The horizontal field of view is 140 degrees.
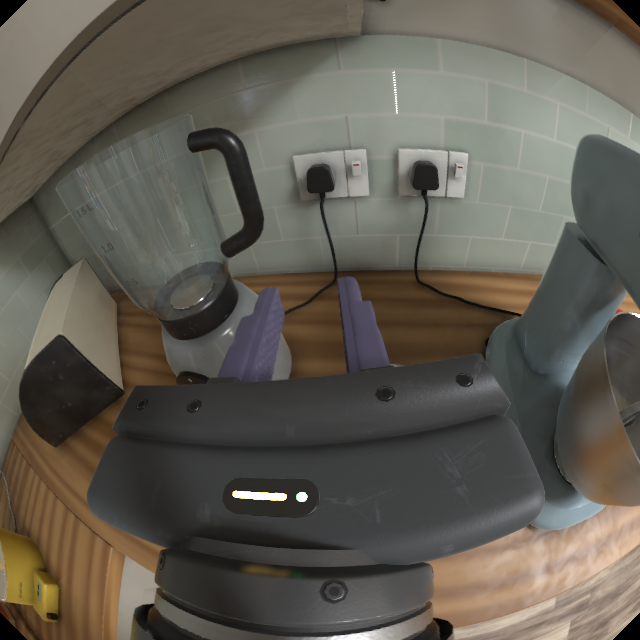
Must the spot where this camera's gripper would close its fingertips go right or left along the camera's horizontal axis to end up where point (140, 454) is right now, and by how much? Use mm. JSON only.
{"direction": "left", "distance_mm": 40}

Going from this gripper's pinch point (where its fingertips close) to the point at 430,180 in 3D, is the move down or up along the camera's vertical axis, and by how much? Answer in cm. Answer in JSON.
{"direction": "up", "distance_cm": 20.4}

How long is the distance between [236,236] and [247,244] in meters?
0.013

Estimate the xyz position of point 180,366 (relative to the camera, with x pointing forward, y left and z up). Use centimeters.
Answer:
(27.3, 16.3, -5.4)

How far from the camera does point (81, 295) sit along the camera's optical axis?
1.308 feet

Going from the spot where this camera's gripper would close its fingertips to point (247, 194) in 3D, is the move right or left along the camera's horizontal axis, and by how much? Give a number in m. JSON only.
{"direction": "left", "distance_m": 0.049}

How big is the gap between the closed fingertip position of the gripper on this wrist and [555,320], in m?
0.313

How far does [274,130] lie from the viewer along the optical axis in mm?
340

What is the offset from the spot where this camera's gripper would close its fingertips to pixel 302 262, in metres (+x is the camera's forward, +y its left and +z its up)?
(0.389, 0.031, 0.108)

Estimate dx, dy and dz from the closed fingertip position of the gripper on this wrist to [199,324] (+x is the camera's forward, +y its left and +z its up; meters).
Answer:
(0.100, 0.119, -0.018)

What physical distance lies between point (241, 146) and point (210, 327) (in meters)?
0.182

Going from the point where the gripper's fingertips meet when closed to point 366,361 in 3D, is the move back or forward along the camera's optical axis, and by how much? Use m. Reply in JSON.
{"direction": "back", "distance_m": 0.066}

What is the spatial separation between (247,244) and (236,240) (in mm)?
11

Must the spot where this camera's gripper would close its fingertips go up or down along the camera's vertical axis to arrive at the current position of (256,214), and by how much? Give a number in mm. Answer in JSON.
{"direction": "up", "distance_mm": 71}

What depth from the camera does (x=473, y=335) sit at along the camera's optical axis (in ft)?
1.266

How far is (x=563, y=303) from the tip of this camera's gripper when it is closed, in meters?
0.306

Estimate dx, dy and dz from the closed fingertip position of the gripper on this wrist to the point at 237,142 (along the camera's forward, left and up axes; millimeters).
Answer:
(-2, 53, 113)

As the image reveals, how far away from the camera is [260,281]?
0.563m

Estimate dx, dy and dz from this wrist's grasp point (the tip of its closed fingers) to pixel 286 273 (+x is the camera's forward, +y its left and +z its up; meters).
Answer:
(0.416, 0.068, 0.089)

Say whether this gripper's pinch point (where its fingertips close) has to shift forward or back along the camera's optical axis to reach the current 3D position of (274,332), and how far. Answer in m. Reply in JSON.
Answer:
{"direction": "back", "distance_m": 0.024}
